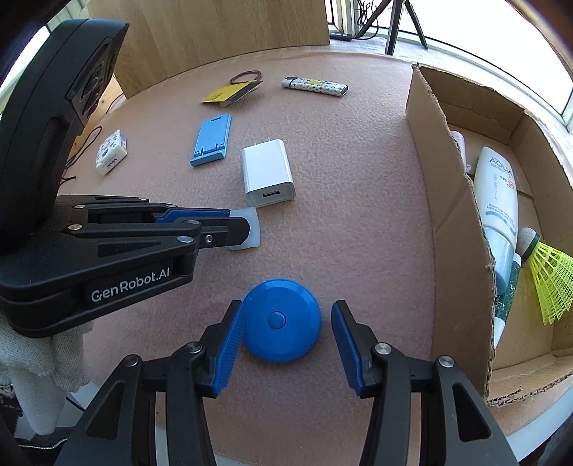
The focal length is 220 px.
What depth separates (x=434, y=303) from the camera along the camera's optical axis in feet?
0.39

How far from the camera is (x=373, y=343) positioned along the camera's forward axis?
81mm

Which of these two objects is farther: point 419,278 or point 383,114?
point 383,114

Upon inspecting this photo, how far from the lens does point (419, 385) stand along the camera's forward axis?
61 millimetres

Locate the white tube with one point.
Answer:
(499, 200)

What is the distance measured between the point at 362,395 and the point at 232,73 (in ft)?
1.42

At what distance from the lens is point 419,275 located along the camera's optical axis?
12.8cm

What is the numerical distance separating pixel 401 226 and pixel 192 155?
211 millimetres

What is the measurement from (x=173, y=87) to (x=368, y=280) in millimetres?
490

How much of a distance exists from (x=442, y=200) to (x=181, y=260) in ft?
0.49

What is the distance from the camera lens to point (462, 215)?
0.09 metres

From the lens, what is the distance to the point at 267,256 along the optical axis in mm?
150

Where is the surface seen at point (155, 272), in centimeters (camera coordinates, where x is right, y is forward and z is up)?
(-4.9, 7.1, -0.9)

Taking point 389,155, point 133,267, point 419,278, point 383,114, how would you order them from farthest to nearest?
1. point 383,114
2. point 389,155
3. point 419,278
4. point 133,267

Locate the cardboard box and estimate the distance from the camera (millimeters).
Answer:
(451, 200), 100 millimeters

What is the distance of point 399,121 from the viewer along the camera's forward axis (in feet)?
0.59

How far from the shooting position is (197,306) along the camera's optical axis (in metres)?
0.14

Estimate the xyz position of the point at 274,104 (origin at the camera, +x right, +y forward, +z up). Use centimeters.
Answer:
(-1.5, 21.6, 16.7)
